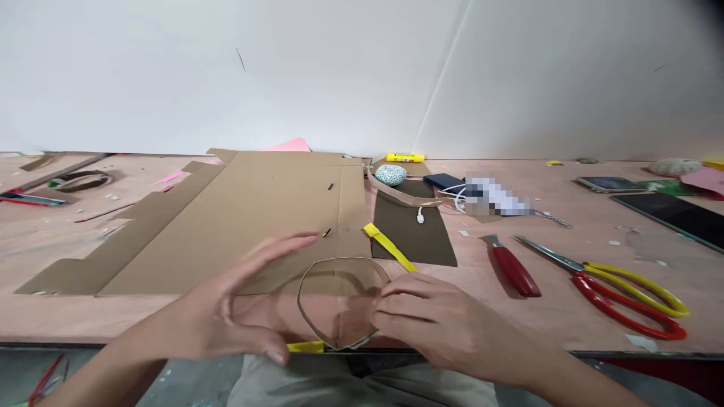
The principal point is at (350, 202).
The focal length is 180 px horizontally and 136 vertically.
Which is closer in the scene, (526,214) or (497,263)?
(497,263)

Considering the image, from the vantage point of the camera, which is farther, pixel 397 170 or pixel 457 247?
pixel 397 170

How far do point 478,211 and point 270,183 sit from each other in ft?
1.74

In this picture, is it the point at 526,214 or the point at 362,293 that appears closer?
the point at 362,293

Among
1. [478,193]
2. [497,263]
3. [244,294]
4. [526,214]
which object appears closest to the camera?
[244,294]

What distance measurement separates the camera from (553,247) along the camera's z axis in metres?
0.32

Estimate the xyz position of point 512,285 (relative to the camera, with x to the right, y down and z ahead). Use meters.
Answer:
(0.240, 0.164, 0.265)

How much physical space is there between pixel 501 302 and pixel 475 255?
89 millimetres

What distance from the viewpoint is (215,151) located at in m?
0.55

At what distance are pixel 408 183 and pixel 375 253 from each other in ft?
0.92

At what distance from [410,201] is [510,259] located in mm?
205

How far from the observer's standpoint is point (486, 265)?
29.7cm

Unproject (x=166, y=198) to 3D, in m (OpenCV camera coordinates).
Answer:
(-0.410, -0.014, 0.398)

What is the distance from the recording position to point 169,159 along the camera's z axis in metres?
0.57

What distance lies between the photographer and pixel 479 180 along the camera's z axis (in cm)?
47.0

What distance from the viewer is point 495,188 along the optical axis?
43.7cm

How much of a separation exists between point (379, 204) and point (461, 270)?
0.22m

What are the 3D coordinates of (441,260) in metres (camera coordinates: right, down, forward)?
(0.152, 0.127, 0.300)

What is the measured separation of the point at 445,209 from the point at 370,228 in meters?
0.20

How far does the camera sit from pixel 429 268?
287 mm

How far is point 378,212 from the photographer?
1.277 feet

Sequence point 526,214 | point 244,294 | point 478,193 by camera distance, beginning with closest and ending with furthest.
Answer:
1. point 244,294
2. point 526,214
3. point 478,193

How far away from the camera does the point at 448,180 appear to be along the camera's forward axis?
0.46m
